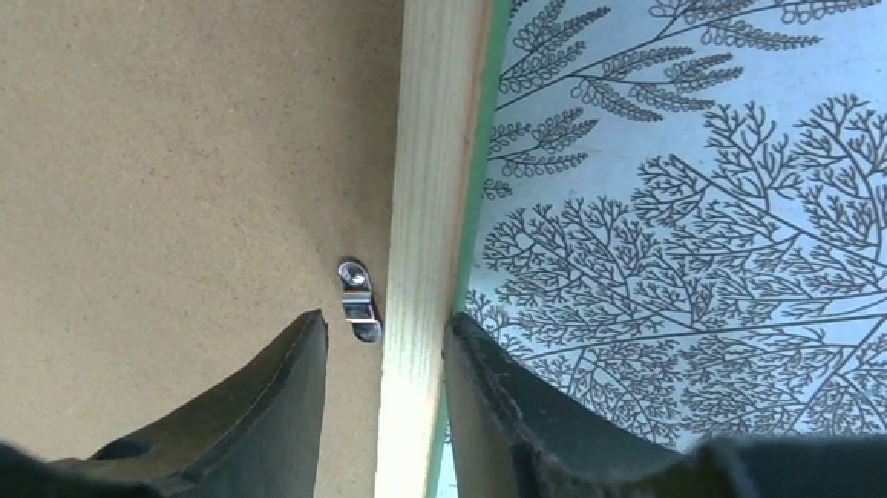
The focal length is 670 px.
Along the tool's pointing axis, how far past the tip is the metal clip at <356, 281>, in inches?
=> 0.6
